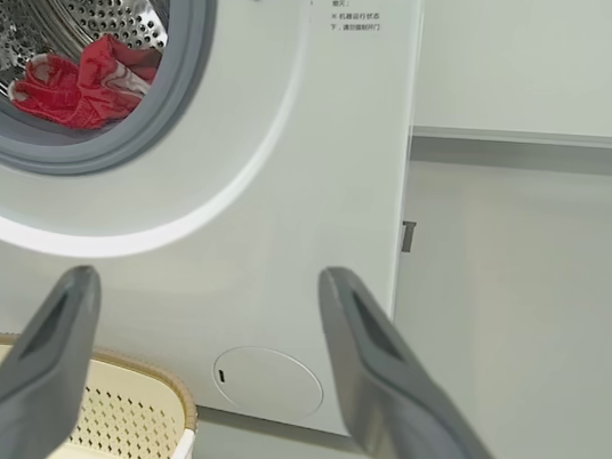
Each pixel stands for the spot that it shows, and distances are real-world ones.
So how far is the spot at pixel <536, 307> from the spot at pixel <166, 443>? I'd say 0.484 meters.
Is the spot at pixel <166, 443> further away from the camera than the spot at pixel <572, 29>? No.
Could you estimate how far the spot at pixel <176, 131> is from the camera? I'd say 0.408 meters.
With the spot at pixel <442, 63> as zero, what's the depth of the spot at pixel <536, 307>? Estimated -0.165 meters.
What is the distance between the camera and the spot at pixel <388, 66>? I'd say 0.340 meters.
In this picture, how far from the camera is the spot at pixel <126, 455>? Somewhere near 0.523 meters.
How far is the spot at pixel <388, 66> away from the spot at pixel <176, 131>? Looks like 0.158 meters.
